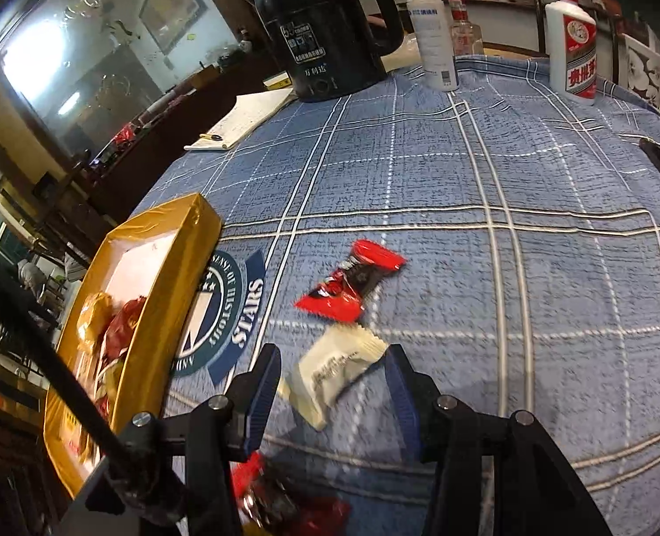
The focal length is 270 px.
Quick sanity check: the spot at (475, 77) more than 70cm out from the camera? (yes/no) no
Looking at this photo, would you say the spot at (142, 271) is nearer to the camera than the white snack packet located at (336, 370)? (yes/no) no
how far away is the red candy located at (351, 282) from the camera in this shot 0.143m
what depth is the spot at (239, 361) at 0.158m
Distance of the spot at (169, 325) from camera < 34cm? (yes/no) yes
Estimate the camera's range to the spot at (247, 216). 0.243m
